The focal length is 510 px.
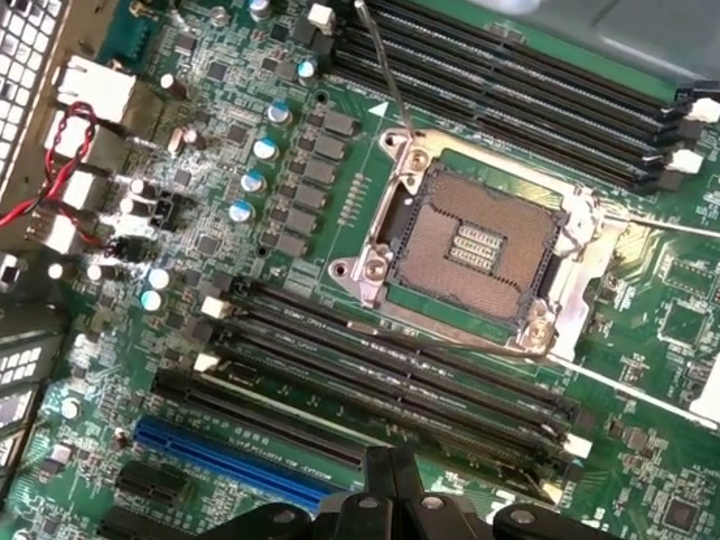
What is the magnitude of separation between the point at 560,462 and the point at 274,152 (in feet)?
0.534

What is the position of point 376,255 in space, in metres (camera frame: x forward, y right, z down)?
(0.201, 0.007, -0.006)

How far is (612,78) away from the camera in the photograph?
207mm

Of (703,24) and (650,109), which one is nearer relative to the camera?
(703,24)

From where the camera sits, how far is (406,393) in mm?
208

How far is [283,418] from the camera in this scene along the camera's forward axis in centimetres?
20.6

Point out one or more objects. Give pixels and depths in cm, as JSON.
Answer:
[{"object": "CPU socket", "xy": [477, 234], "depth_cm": 20.8}]

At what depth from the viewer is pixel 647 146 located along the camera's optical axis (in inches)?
8.15

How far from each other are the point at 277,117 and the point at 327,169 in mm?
28

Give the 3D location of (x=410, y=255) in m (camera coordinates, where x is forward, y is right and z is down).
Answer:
(0.207, 0.020, -0.006)

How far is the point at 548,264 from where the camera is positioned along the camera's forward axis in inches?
8.25

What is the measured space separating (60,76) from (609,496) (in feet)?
0.871

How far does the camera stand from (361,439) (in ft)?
0.676

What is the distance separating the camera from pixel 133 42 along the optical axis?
0.652 ft

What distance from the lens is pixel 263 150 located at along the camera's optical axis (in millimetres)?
198

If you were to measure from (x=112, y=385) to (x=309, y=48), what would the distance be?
0.159 m

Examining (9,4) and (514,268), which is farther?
(514,268)

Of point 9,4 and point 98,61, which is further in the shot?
point 98,61
